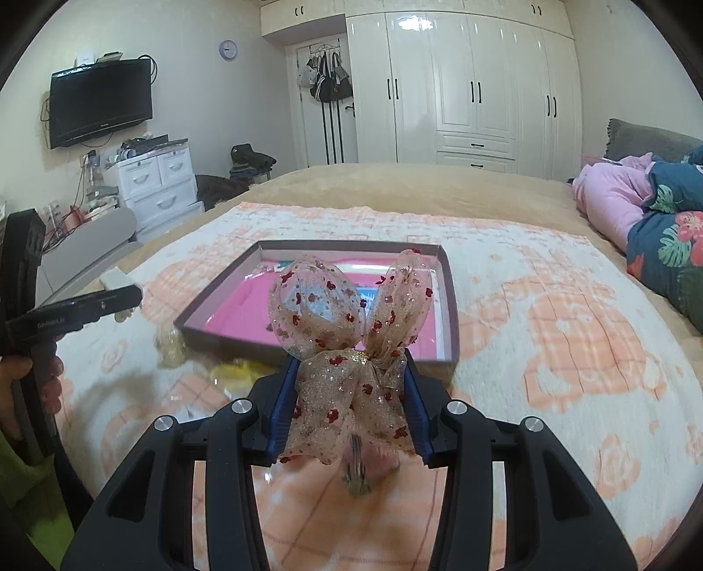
Q: Range to the point at (527, 210) in mm? Roughly is fine.
A: 681 mm
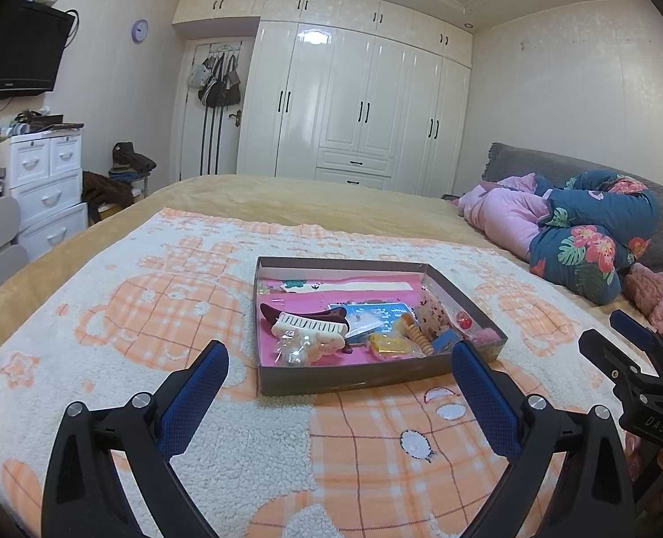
Q: Range to the point at (198, 164) in mm? Roughly is fine.
A: 2885 mm
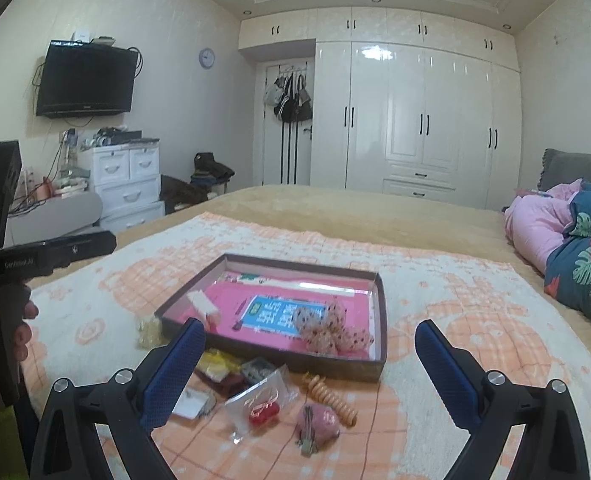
Q: Range to the point at (98, 252) in mm? Roughly is fine.
A: 153 mm
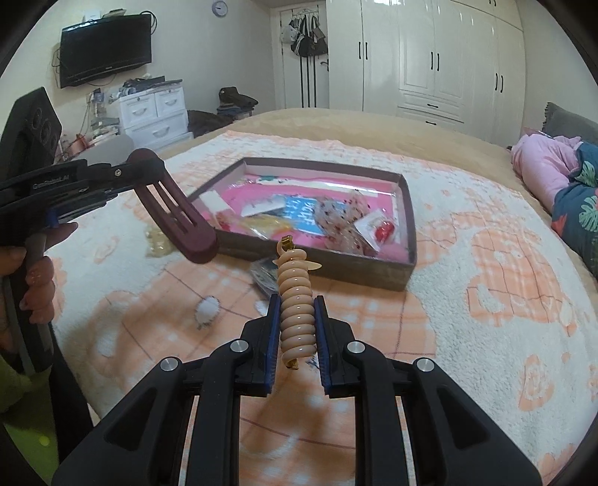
Q: Range to the point at (247, 197) in mm? Roughly is fine.
A: 368 mm
